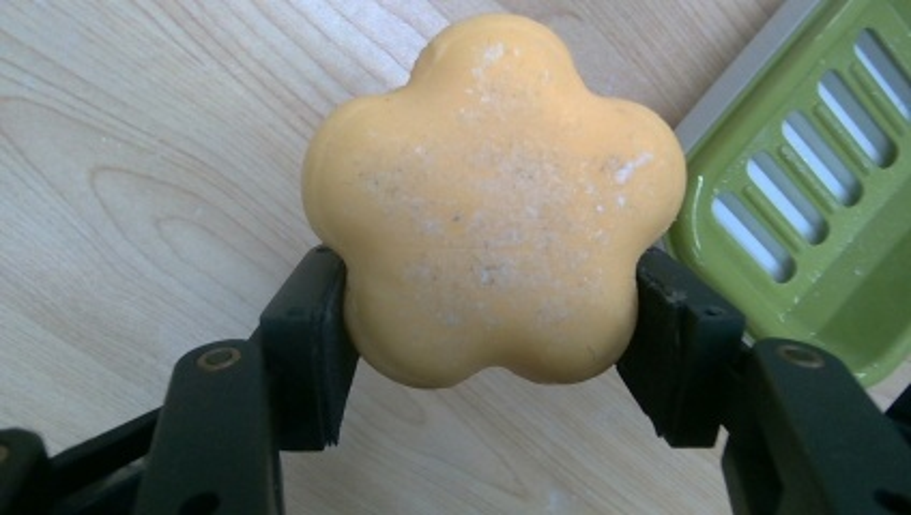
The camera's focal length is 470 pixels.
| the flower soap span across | 5.9 cm |
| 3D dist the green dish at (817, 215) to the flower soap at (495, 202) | 14.9 cm |
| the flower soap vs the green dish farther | the green dish |
